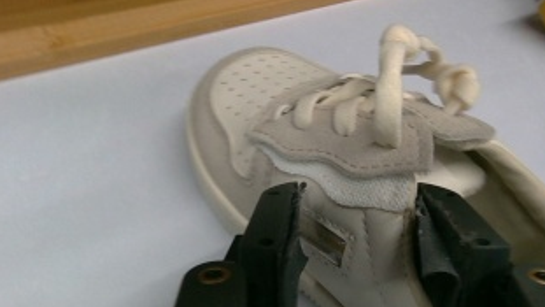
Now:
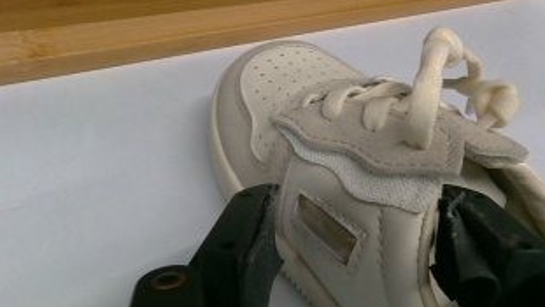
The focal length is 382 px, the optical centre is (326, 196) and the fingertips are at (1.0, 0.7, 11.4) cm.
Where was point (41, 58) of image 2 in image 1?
[60, 49]
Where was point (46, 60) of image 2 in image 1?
[65, 50]
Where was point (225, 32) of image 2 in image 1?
[221, 15]
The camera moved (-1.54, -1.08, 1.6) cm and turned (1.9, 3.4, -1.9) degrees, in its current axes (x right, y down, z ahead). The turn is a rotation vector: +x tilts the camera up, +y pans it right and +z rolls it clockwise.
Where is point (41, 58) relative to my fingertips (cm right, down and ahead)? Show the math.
Match in image 1: (60, 49)
Lens distortion: small, but there's too little parallax to triangulate reliably
Depth ≈ 15.6 cm
Right of the camera ≈ -11.8 cm
Down from the camera ≈ -5.7 cm
From the fingertips = (right, down, depth) − fingertips = (-11.8, -5.7, 15.6) − (1.0, 0.7, 11.4) = (-12.8, -6.4, 4.2) cm
Between the fingers? no
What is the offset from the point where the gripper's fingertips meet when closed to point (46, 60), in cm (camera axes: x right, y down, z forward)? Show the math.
Match in image 1: (65, 50)
Lens distortion: small
With the camera's turn undone = (65, 50) rotated by (-1.9, -3.4, 1.9) degrees = (39, 49)
Parallax in y = 49 − 60 = -11 px
Pixels from centre = 49 − 196 = -147 px
Depth = (focal length × move down − pixels from centre × move ahead) ÷ parallax = (382 × (-1.08) − (-147) × 1.6) ÷ (-11) = (-412.56 − (-235.2)) ÷ (-11) = -177.36 ÷ (-11) = 16.1 cm
Right of the camera ≈ -11.9 cm
Down from the camera ≈ -5.9 cm
From the fingertips = (right, down, depth) − fingertips = (-11.9, -5.9, 16.1) − (1.0, 0.7, 11.4) = (-12.9, -6.6, 4.7) cm
Between the fingers? no
